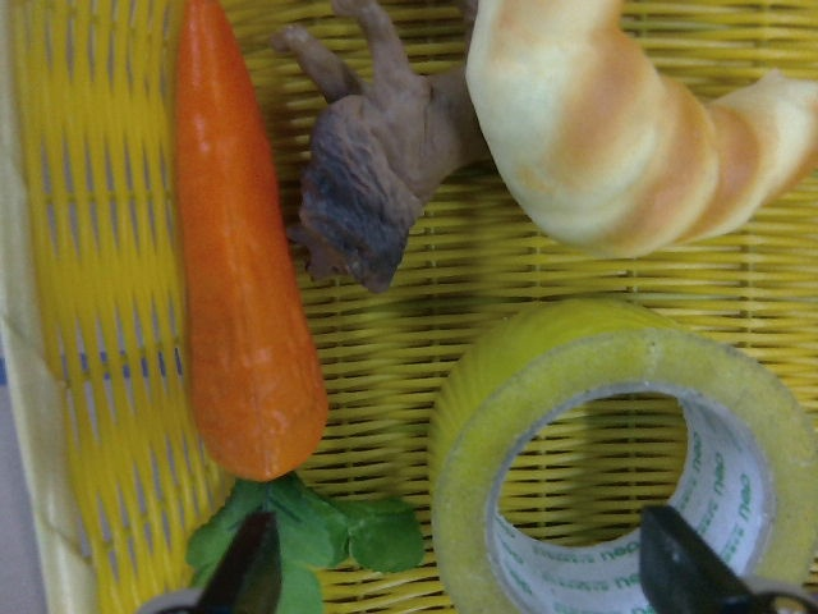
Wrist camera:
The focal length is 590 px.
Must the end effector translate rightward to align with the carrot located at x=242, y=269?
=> No
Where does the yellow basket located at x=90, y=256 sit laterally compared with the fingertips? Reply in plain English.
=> Seen from the wrist camera, the yellow basket located at x=90, y=256 is offset from the fingertips by 3.8 inches left.
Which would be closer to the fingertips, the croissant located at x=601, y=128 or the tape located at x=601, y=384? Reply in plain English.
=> Comparing the croissant located at x=601, y=128 with the tape located at x=601, y=384, the fingertips are nearer to the tape.
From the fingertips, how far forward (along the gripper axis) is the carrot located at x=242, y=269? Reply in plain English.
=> Measured along the approach axis, the fingertips are short of the carrot located at x=242, y=269 by 0.7 inches.
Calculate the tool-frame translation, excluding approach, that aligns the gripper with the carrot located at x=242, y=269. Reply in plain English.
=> To line the gripper up with the carrot located at x=242, y=269 in its own frame, it should move 2.4 inches left and 2.6 inches up.
